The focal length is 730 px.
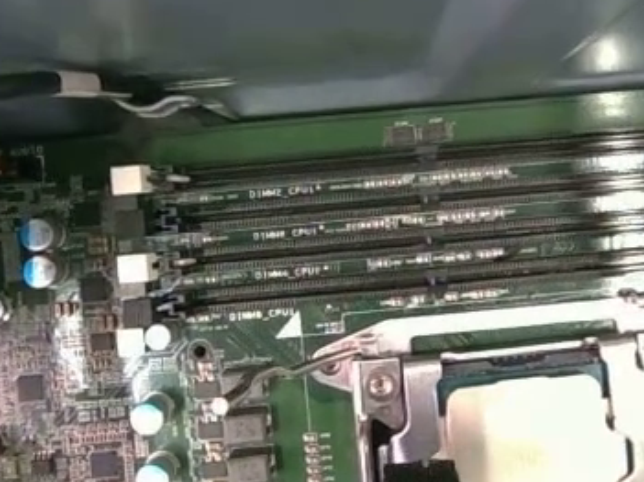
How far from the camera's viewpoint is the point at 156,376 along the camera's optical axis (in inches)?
7.38

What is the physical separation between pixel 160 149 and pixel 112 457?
0.078 meters

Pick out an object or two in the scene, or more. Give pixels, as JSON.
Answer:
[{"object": "thin wire locking lever", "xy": [279, 371]}]

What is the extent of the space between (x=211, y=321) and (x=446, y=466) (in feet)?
0.226

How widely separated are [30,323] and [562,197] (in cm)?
13.7

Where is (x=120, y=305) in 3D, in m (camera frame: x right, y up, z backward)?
(-0.046, -0.014, -0.170)

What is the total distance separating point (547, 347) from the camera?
0.586 ft

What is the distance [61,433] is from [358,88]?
0.113 metres

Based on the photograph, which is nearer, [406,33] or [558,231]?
[406,33]

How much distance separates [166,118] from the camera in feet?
0.574

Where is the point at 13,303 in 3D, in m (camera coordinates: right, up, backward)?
(-0.077, -0.015, -0.188)

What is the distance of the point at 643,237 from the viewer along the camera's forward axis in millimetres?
179

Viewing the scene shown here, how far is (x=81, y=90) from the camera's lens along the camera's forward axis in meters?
0.141

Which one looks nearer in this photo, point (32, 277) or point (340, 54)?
point (340, 54)

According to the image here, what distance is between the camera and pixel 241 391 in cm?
18.0

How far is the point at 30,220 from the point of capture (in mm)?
179

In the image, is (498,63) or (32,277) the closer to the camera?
(498,63)

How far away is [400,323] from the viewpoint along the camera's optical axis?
0.600 feet
